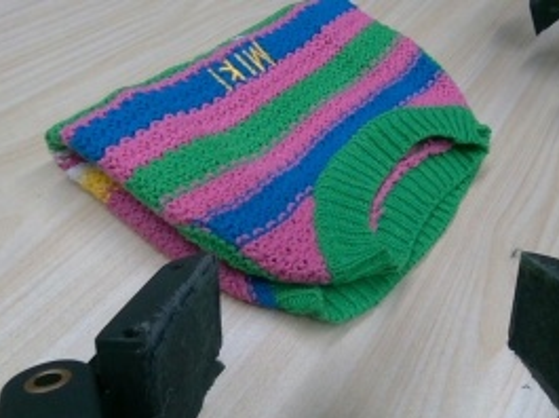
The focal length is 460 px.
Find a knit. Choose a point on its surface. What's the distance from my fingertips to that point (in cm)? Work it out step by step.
Where the fingertips would meet: pixel (366, 283), depth ≈ 11.4 cm
Knit: pixel (285, 159), depth ≈ 18.4 cm
Forward = object depth − fingertip depth = 18.4 − 11.4 = 7.0 cm
Right of the fingertips ≈ -2.6 cm
Down from the fingertips ≈ -4.5 cm
Straight-line distance = √(forward² + right² + down²) = √(7.0² + (-2.6)² + (-4.5)²) = 8.7 cm
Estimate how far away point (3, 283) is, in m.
0.15
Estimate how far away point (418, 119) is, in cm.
20.6
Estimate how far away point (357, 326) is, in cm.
16.2
